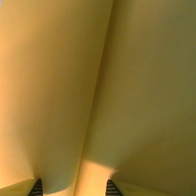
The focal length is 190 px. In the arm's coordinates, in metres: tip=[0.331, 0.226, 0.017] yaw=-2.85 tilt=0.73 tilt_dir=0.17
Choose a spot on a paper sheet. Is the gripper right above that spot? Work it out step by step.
Paper sheet: pixel (42, 95)
Going straight down, the gripper lands at: (87, 178)
Error right in the picture ≈ -0.022 m
Error up in the picture ≈ 0.043 m
Picture right, in the arm's axes = (cos(yaw), sin(yaw)) = (cos(-2.85), sin(-2.85)) = (-0.958, -0.287)
Picture up, in the arm's axes = (-sin(yaw), cos(yaw)) = (0.287, -0.958)
Move = error right * picture right + error up * picture up = -0.022 * (-0.958, -0.287) + 0.043 * (0.287, -0.958) = (0.033, -0.035) m
New position = tip + move = (0.331, 0.226) + (0.033, -0.035) = (0.364, 0.191) m
Length of the move = sqrt(0.033^2 + (-0.035)^2) = 0.048 m
Lined up (within 0.02 m)? 0.048 >= 0.02, so no
